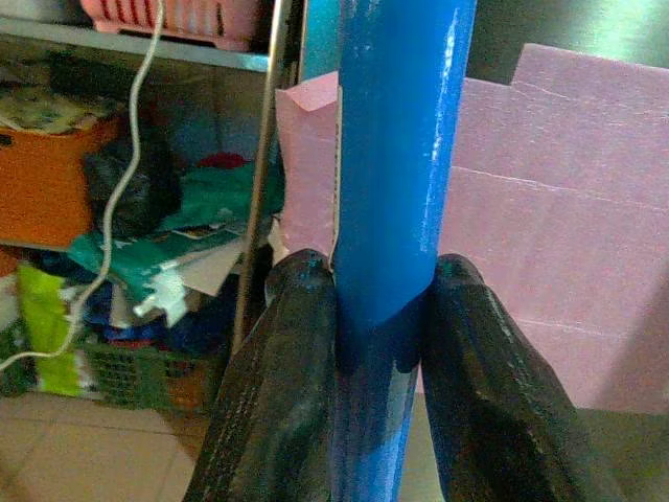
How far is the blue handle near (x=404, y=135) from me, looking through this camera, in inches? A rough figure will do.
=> ~3 inches
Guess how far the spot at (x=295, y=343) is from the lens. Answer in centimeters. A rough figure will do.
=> ~7 centimeters
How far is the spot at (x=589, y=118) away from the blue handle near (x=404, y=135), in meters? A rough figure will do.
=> ~0.43 meters
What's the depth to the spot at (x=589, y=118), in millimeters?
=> ~410 millimeters
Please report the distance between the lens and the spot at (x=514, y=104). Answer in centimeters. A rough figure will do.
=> ~40 centimeters
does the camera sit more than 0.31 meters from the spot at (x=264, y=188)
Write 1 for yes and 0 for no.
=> 1
